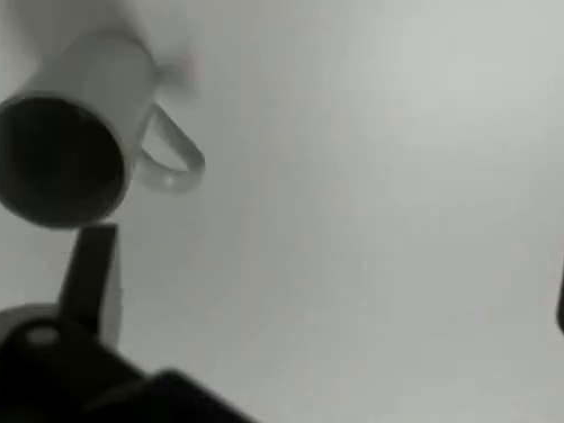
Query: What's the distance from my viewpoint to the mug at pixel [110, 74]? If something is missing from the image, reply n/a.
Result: ~46.4 cm
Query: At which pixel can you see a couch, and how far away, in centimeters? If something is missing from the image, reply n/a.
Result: n/a
